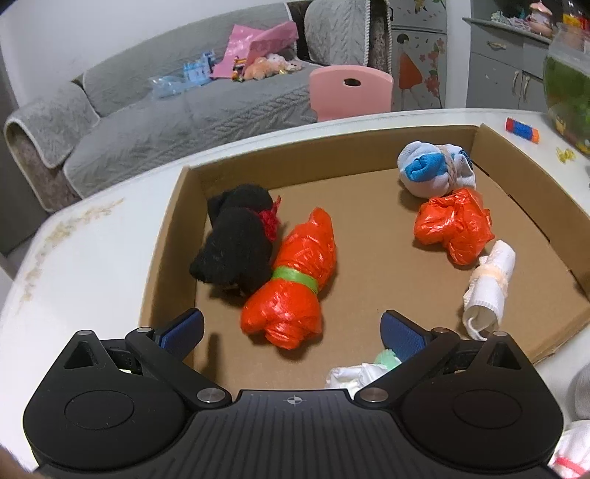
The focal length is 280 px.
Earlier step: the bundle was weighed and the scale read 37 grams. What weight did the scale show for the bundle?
The scale showed 37 grams.

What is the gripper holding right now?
Nothing

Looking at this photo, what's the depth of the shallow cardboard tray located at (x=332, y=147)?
Roughly 9.5 in from the viewpoint.

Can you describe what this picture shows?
A black gripper is over an open cardboard box on a white table, with orange, white and black bundles inside the box and a grey sofa in the background.

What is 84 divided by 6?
14

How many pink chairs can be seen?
There is one pink chair.

